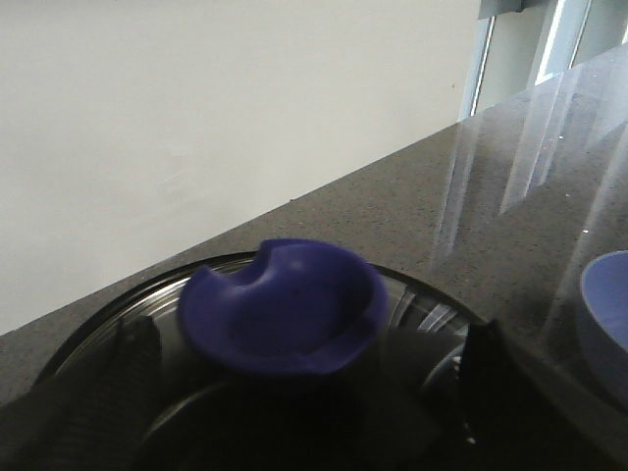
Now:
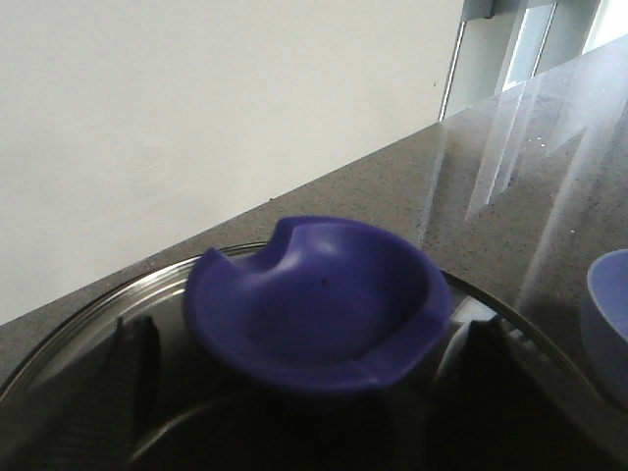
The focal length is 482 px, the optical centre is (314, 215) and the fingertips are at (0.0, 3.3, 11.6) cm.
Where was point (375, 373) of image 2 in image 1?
[314, 363]
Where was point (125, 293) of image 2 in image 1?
[148, 291]
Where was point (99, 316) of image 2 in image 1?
[125, 308]
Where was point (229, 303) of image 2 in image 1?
[214, 310]
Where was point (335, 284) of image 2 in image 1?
[305, 294]
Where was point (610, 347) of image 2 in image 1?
[597, 345]
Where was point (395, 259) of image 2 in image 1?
[351, 275]
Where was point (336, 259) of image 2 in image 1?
[306, 274]
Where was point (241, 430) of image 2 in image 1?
[241, 406]
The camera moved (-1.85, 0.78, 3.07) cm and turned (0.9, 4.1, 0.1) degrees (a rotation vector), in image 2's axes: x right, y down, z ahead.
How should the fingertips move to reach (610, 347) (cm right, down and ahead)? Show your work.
Same point in image 1: (597, 345)
Lens distortion: small
Without the rotation = (597, 345) rotated by (-0.9, -4.1, -0.1) degrees = (554, 348)
Shift in x = 554 - 610 = -56 px
Pixels from centre = 554 - 314 = 240 px
Depth = (focal length · move right - pixels from centre · move ahead) / shift = (482 · (-1.85) - 240 · 3.07) / (-56) = (-891.7 - 736.8) / (-56) = -1628.5 / (-56) = 29.1 cm
Right of the camera ≈ 17.6 cm
Down from the camera ≈ 7.9 cm
From the fingertips = (right, down, depth) - fingertips = (17.6, 7.9, 29.1) - (0.0, 3.3, 11.6) = (17.6, 4.6, 17.5) cm
Between the fingers? no
